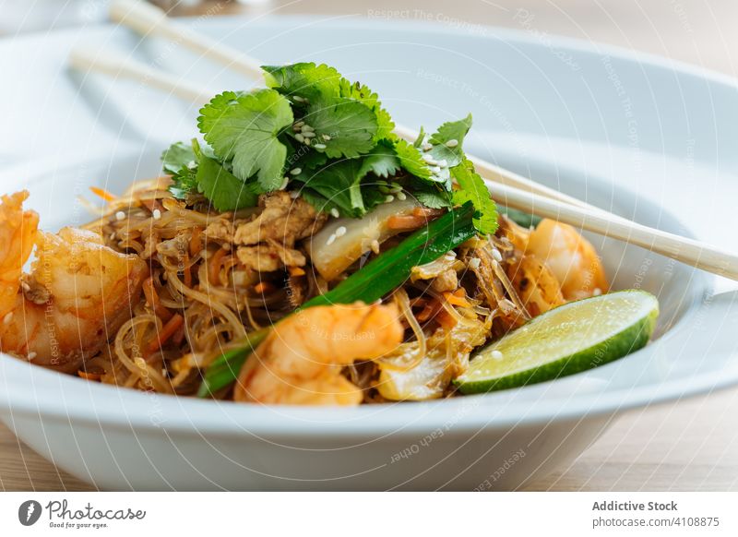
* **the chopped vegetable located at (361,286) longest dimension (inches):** 3
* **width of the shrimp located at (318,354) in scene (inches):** 1
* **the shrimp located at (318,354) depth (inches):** 10
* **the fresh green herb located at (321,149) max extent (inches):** 3
